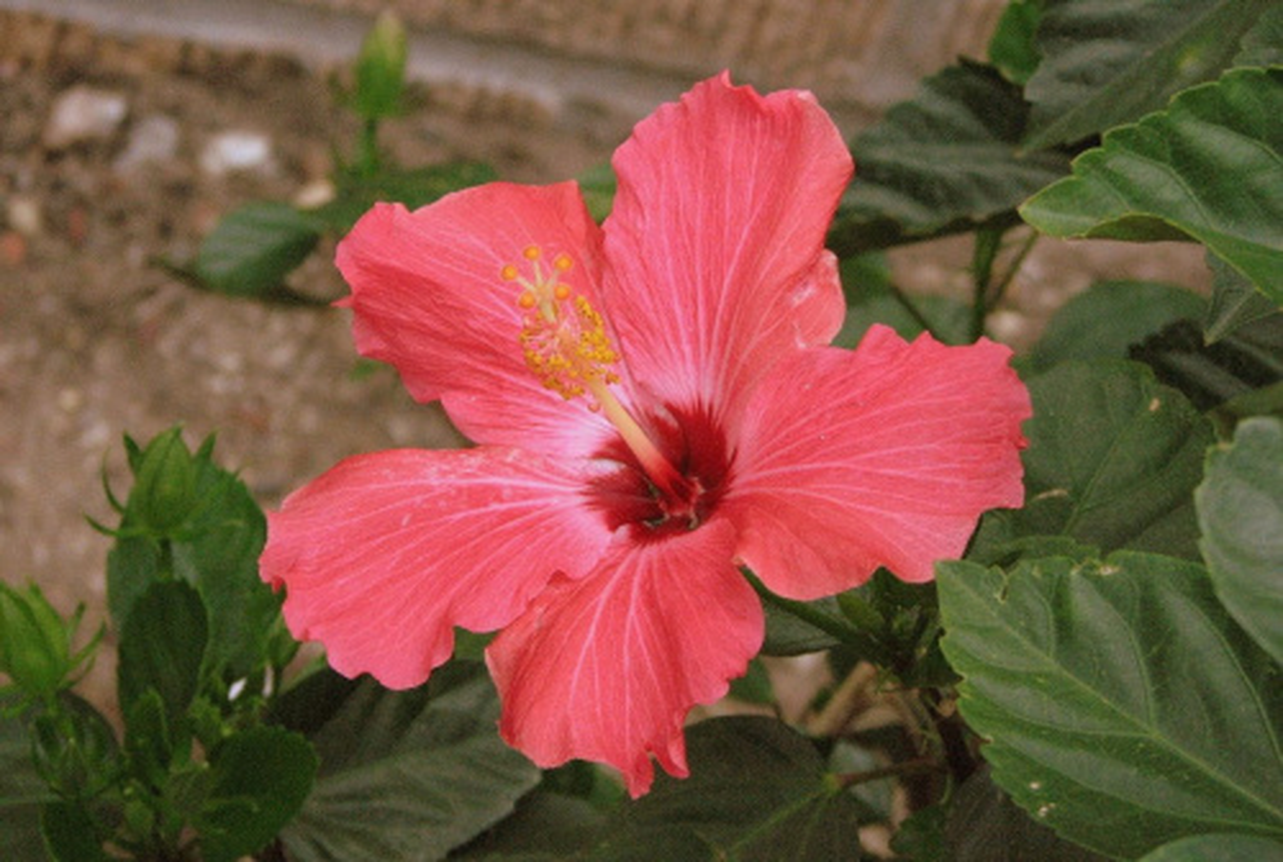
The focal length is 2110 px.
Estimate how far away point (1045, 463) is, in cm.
32.3
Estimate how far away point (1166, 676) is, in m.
0.273
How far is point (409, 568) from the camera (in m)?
0.299
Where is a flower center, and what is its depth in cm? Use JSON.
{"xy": [578, 355], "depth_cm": 31.8}
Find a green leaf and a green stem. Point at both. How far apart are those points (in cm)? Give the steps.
Green leaf: at (943, 165), depth ≈ 35.8 cm
Green stem: at (984, 275), depth ≈ 39.0 cm
Offset in the image plane ≈ 2.0 cm
Depth offset = 39.0 − 35.8 = 3.2 cm
Total distance = √(offset in the image plane² + depth offset²) = √(2.0² + 3.2²) = 3.8 cm
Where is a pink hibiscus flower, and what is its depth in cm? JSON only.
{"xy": [637, 434], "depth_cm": 32.4}
